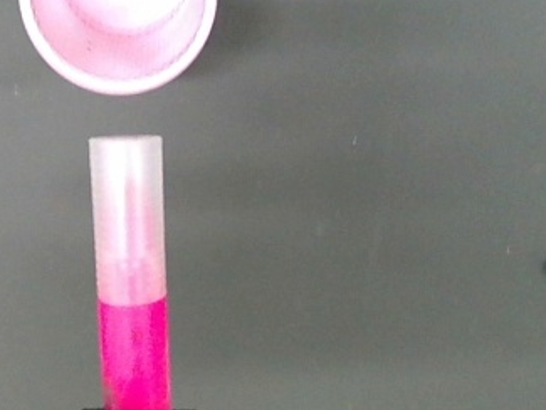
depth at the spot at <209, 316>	0.51 meters
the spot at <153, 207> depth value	0.14 meters
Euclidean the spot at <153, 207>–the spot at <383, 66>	0.32 meters
